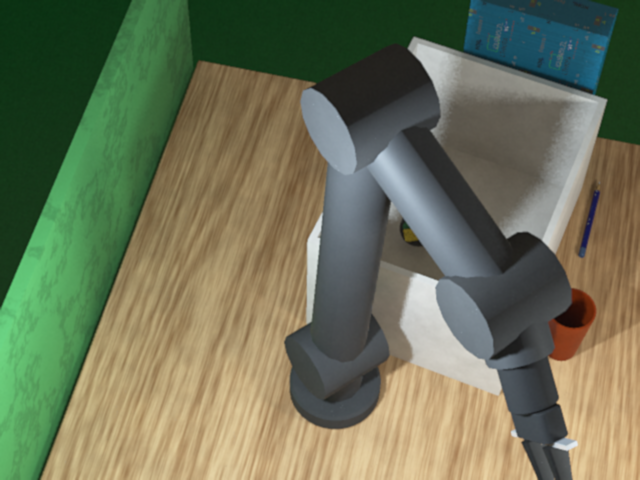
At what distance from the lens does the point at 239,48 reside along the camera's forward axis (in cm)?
355.0

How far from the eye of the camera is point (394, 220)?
2.200 m

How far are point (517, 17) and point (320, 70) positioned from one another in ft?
4.991

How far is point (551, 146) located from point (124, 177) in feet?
2.135

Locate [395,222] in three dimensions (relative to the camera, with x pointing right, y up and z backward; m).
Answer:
(0.117, 0.027, -2.198)

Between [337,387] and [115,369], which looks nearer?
[337,387]

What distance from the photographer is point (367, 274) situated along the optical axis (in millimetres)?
1697

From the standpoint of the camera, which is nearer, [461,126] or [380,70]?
[380,70]

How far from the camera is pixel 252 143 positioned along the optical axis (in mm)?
2283

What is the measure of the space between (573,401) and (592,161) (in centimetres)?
43.7

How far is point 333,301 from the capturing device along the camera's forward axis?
5.748ft

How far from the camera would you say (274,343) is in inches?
81.82

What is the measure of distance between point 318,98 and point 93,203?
0.650m

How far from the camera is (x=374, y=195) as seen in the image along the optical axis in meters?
1.542

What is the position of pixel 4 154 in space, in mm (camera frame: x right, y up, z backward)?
(-745, 202, -3353)

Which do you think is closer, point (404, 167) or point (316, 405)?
point (404, 167)

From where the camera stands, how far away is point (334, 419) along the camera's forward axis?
1.975 metres
